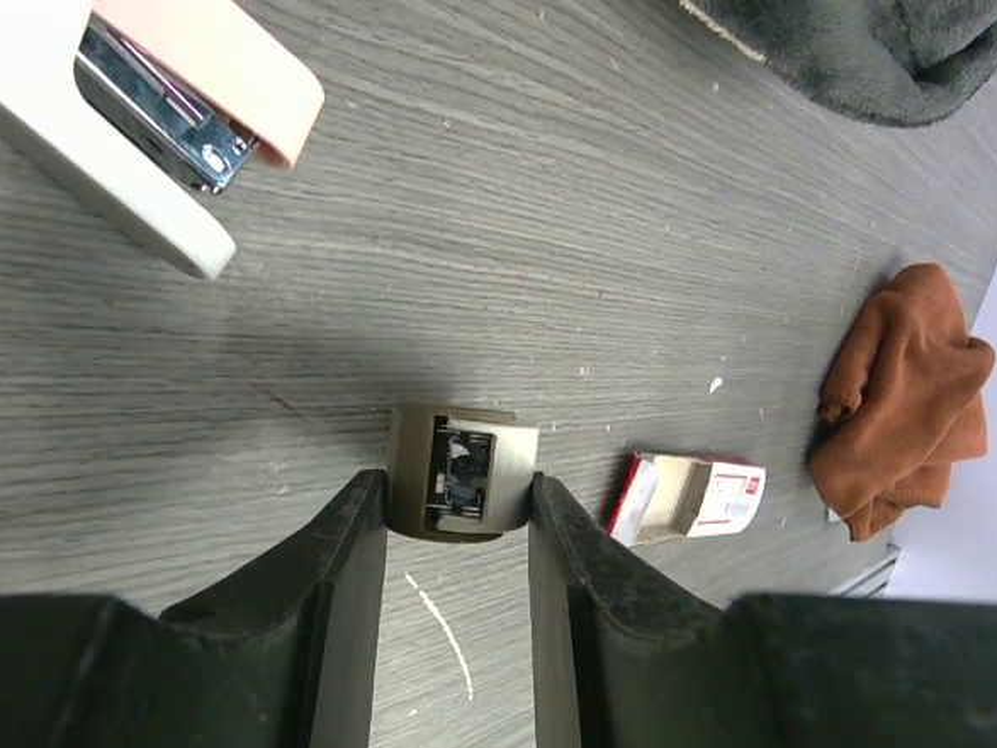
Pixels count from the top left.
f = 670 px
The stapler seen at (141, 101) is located nine centimetres from the end effector's fingertips.
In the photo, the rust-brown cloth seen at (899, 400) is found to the right of the gripper.
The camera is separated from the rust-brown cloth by forty-one centimetres.
